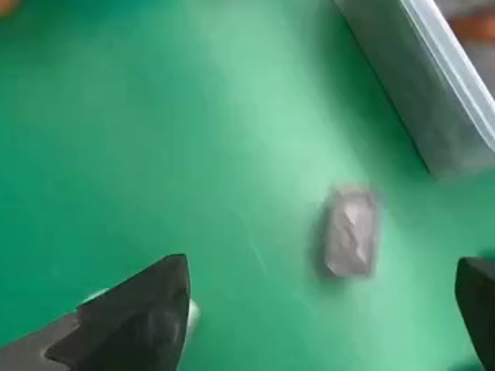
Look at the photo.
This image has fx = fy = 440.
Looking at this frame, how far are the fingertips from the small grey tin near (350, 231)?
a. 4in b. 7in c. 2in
b
